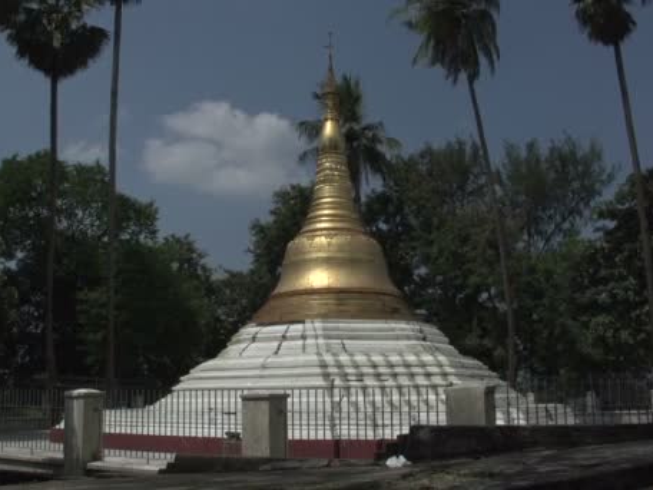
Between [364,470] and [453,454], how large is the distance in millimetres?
1548

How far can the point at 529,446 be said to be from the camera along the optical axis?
1260cm

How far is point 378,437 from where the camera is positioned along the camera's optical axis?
15.1 meters

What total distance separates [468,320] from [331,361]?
18.8 metres

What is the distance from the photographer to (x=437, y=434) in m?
12.0

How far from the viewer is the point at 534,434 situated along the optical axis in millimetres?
12706

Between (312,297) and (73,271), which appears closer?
(312,297)

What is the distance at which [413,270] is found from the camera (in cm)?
3839

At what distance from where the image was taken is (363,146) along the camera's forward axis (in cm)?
3677

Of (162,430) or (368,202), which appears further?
(368,202)

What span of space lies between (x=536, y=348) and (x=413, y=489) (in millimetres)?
27594

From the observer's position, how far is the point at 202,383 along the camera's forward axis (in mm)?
19362

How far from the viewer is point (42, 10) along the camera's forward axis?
30.3 m

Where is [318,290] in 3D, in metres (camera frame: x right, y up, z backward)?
(-0.19, -1.07, -21.14)

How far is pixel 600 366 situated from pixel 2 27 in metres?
24.9

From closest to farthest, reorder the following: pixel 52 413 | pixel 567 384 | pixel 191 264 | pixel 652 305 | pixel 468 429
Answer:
pixel 468 429
pixel 567 384
pixel 52 413
pixel 652 305
pixel 191 264

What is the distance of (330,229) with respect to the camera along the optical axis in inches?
887

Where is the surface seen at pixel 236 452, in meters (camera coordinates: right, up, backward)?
(-1.47, -3.40, -14.69)

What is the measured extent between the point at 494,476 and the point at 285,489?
1994mm

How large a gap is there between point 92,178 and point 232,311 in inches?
368

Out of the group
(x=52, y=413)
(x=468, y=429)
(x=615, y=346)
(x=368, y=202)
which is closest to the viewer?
(x=468, y=429)

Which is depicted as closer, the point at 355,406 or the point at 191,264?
the point at 355,406

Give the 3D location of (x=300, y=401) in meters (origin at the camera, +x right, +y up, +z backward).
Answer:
(-0.45, -2.68, -15.25)
